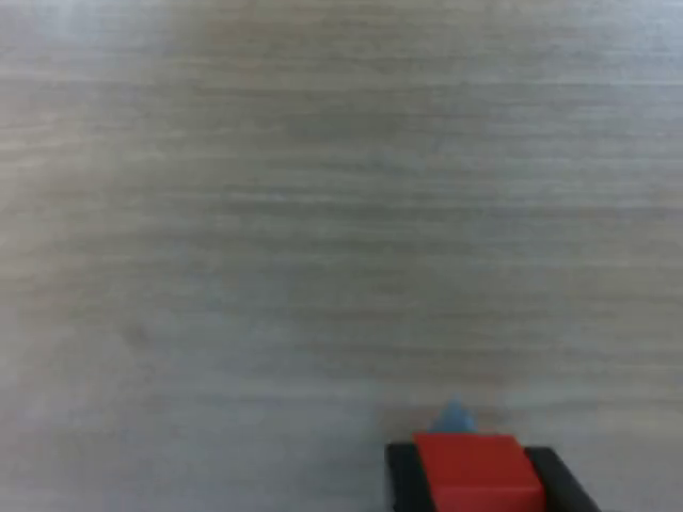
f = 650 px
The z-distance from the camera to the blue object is 17.7 cm.
